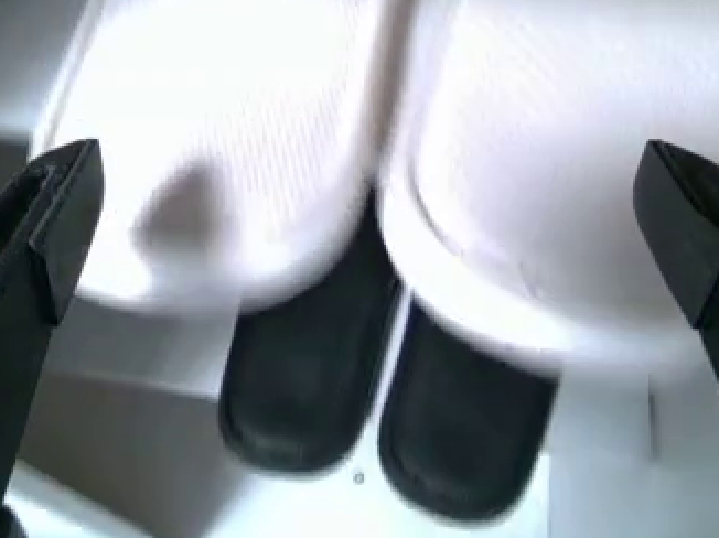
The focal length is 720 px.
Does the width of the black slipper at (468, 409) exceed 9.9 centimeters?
Nope
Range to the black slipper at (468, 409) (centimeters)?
37.0
